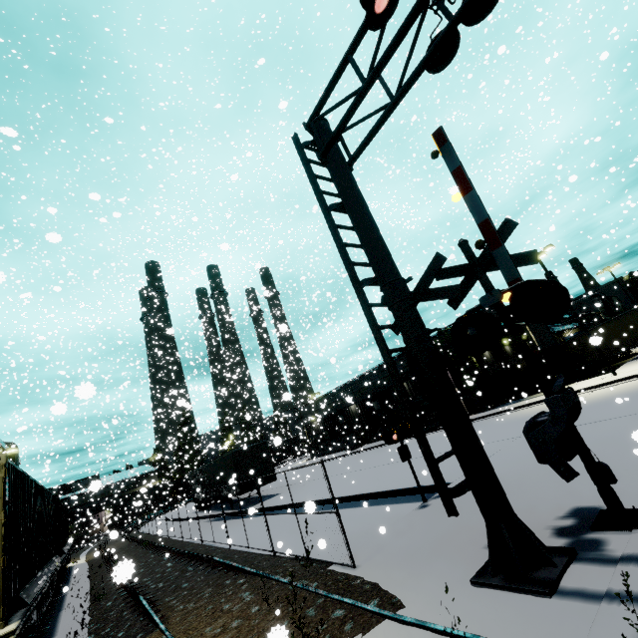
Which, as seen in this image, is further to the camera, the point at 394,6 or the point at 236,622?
the point at 236,622

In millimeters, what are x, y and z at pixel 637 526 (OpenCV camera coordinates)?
(4392, 2866, 4398)

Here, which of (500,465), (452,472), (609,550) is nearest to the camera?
(609,550)

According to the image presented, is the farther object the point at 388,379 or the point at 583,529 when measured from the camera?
the point at 388,379

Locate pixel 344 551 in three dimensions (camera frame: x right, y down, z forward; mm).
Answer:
(634, 5809, 7961)

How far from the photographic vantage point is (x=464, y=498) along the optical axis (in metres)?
8.08

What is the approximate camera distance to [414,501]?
11.1m

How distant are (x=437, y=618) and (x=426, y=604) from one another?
0.40m

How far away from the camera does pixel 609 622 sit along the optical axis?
10.2 feet

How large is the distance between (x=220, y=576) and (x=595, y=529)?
8.83 m

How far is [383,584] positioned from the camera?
534 cm

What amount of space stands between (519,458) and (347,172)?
32.4ft

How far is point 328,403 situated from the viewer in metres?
45.8

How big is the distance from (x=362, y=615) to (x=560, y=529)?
3388mm

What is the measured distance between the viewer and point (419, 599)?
181 inches

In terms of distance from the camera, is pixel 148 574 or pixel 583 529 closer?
pixel 583 529

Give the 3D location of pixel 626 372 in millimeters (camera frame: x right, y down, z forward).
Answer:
(20095, 3485, 20844)

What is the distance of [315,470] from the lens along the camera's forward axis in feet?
110

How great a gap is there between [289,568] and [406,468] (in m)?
8.97

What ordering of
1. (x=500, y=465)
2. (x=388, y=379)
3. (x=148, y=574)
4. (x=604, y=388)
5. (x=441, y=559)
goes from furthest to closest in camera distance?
1. (x=388, y=379)
2. (x=604, y=388)
3. (x=148, y=574)
4. (x=500, y=465)
5. (x=441, y=559)

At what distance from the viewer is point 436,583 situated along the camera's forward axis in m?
4.83

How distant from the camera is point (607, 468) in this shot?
4.93 meters

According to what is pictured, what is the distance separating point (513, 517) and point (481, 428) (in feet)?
62.0
